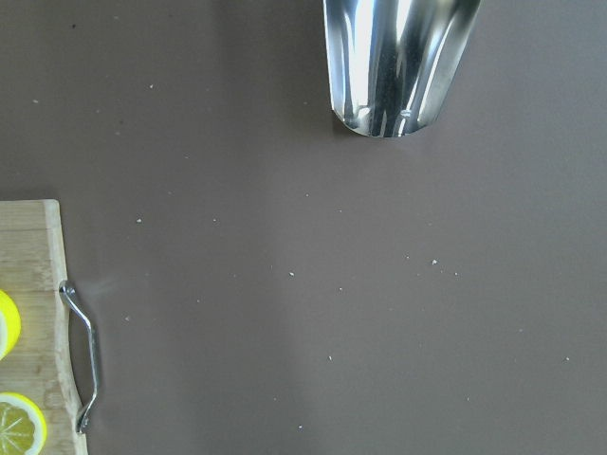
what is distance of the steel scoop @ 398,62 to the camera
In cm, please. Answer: Roughly 28.0 cm.
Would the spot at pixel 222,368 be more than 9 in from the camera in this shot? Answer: yes
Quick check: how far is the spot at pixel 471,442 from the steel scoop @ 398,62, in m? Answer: roughly 0.279 m
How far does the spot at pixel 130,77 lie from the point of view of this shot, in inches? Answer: 12.2 in or so.
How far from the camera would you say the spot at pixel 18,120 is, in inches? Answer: Estimated at 12.5 in.
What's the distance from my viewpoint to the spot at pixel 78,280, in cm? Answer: The depth is 32.9 cm.
